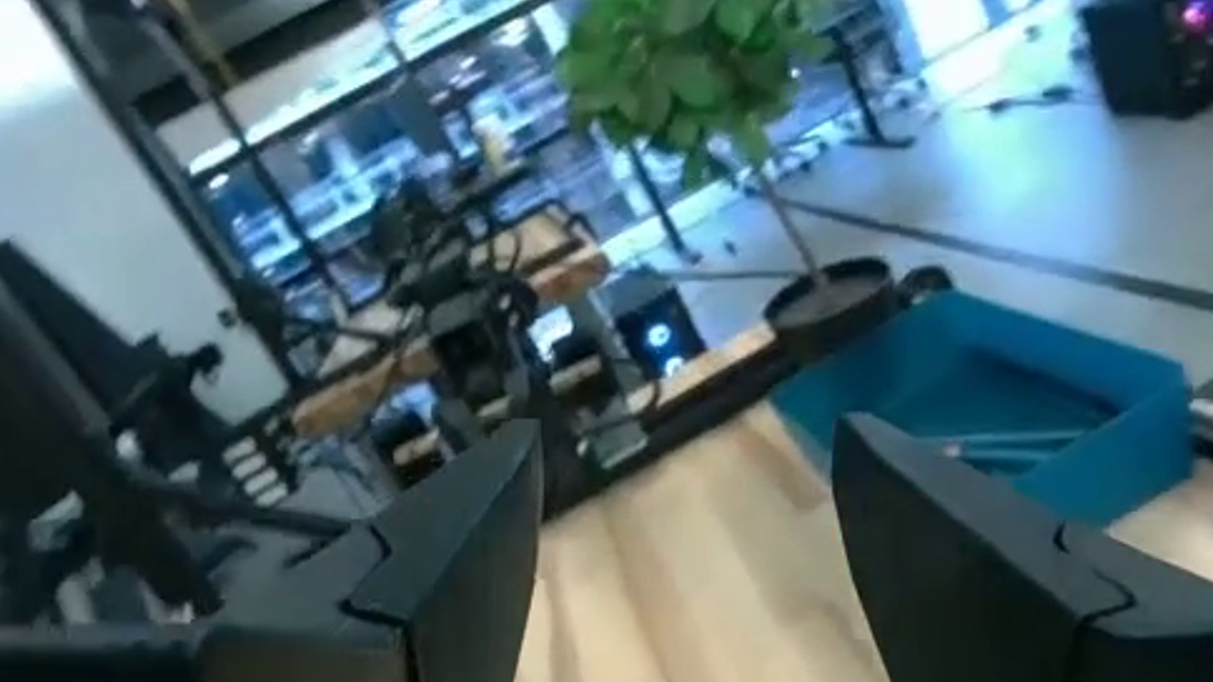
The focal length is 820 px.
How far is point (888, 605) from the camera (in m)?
0.09
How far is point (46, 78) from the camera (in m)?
2.30
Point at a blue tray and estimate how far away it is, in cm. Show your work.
Pixel: (1046, 402)
Opposite edges: (812, 364), (1190, 441)
Size in pixels = sqrt((1190 - 812)^2 + (441 - 364)^2) = 386 px
True size: about 27.6 cm
Depth = focal length * true size / size in pixels = 820 * 27.6 / 386 = 58.6 cm
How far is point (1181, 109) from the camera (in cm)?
308.5
